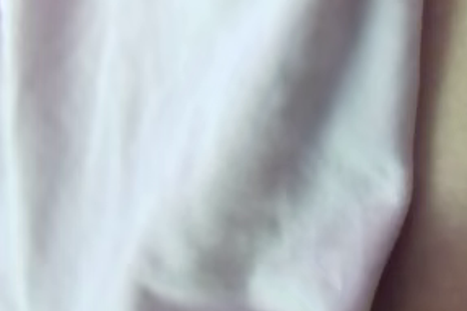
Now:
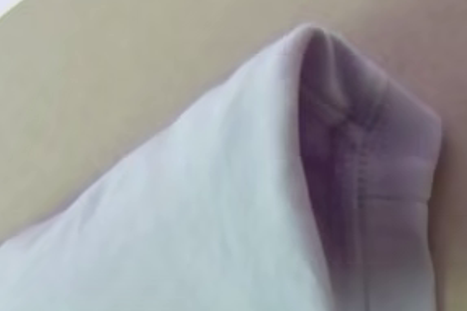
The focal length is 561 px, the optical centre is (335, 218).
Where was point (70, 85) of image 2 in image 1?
out of view
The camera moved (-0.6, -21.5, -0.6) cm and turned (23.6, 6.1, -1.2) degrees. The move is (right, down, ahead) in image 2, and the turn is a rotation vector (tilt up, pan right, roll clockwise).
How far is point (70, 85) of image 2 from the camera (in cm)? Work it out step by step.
In image 1: out of view, so can't triangulate
Estimated depth ~ 24.1 cm
